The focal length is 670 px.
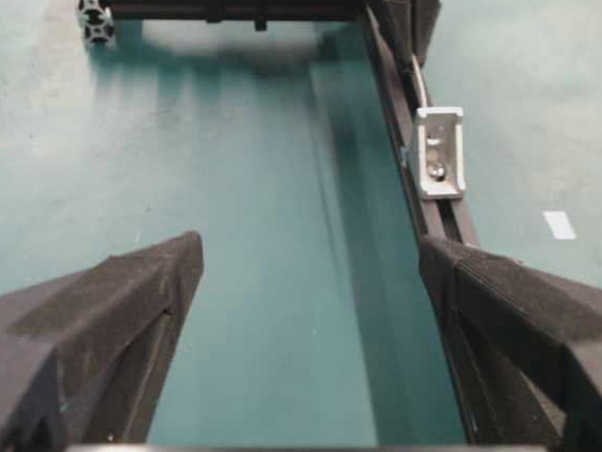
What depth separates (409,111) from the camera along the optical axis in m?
0.321

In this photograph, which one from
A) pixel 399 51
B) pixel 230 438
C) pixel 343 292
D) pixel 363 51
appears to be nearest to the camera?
pixel 230 438

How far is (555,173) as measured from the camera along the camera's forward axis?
35.2cm

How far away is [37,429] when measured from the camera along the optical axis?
9.5 cm

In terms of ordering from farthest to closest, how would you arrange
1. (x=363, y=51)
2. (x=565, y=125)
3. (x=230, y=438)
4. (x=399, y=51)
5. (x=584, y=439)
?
1. (x=363, y=51)
2. (x=565, y=125)
3. (x=399, y=51)
4. (x=230, y=438)
5. (x=584, y=439)

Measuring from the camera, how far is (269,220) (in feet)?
1.040

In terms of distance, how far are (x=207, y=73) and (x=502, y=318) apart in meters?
0.312

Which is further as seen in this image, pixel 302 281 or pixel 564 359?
pixel 302 281

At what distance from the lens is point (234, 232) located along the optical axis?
1.019 feet

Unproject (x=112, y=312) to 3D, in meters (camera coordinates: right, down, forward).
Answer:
(-0.032, 0.014, 0.113)

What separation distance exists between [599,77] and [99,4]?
0.303 metres

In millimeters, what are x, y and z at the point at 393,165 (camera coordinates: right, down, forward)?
(48, -31, 347)

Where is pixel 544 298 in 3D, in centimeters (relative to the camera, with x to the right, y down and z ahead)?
(4.0, 1.2, 10.9)

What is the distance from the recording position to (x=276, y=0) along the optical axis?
0.394m

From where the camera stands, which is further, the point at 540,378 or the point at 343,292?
the point at 343,292

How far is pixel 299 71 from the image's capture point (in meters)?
0.398

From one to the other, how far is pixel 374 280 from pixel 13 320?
208 mm

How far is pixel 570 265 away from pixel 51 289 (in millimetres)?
254

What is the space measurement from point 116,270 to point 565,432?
8.5 cm

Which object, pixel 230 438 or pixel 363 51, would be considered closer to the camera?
pixel 230 438

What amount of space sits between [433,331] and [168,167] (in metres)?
0.153

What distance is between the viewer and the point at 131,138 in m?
0.351

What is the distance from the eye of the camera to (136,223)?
0.311 meters
